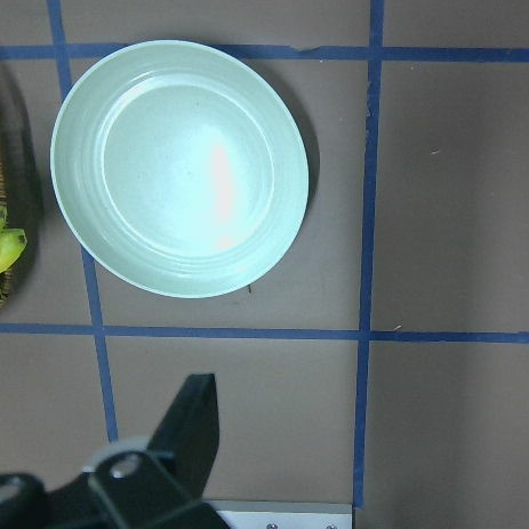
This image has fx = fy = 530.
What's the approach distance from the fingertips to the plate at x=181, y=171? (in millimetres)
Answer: The axial distance from the jaws to the plate at x=181, y=171 is 277 millimetres.
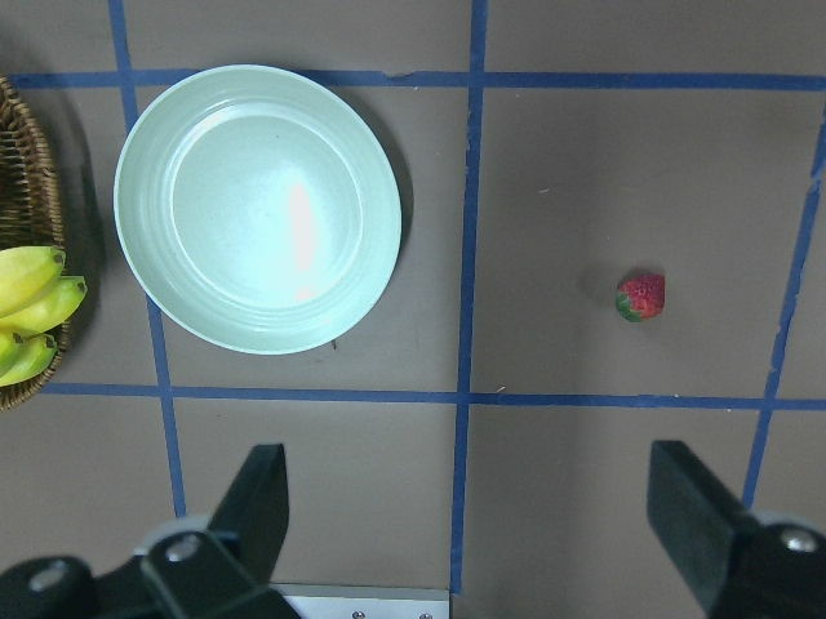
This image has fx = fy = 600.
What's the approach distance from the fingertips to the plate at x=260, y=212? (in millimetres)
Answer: The axial distance from the jaws to the plate at x=260, y=212 is 281 millimetres.
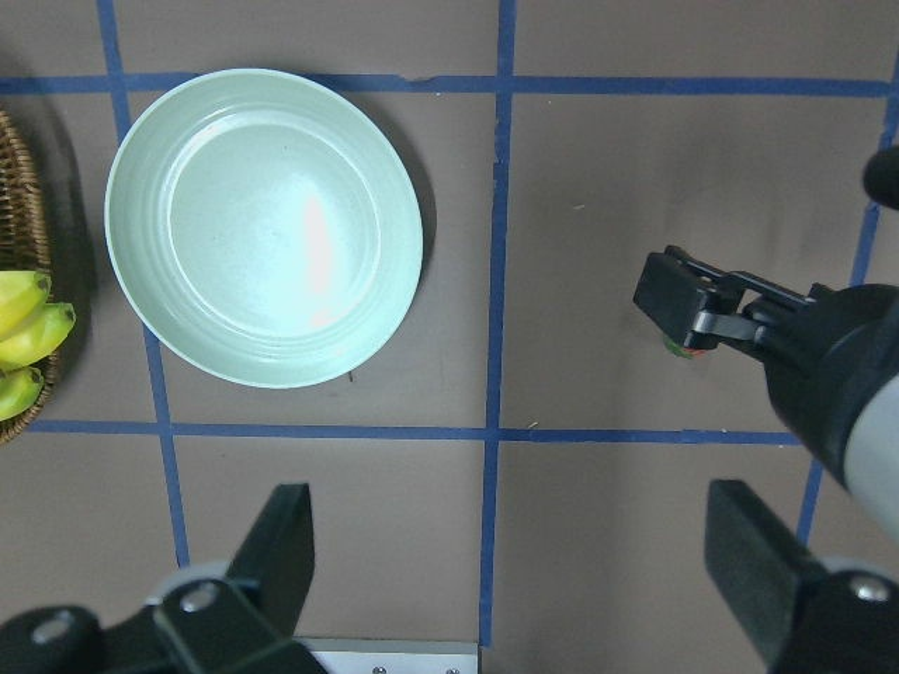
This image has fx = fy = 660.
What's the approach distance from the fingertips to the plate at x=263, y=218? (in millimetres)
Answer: The axial distance from the jaws to the plate at x=263, y=218 is 275 millimetres.
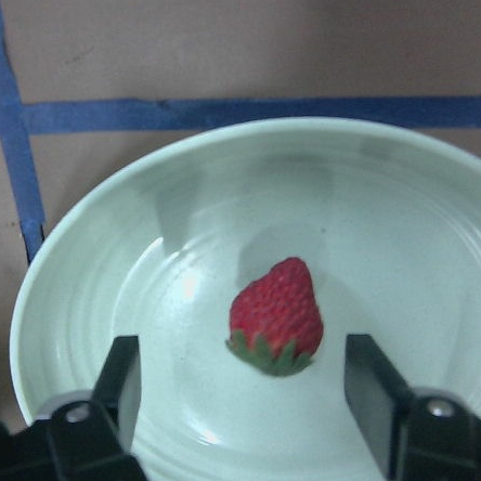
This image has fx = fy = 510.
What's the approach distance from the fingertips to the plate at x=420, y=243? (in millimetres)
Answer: The axial distance from the jaws to the plate at x=420, y=243 is 13 millimetres.
